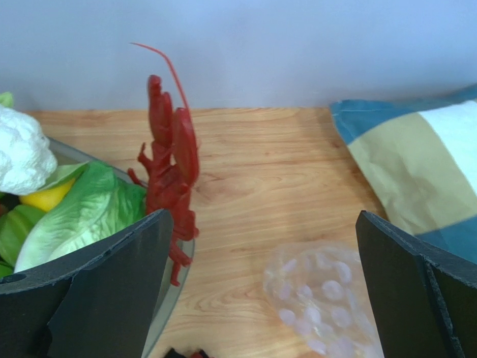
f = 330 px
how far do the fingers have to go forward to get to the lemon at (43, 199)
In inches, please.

about 6.1 in

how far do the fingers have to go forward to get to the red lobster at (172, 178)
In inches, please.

about 5.7 in

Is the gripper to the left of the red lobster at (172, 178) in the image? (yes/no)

no

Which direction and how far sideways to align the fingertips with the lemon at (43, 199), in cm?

left: 27.4 cm

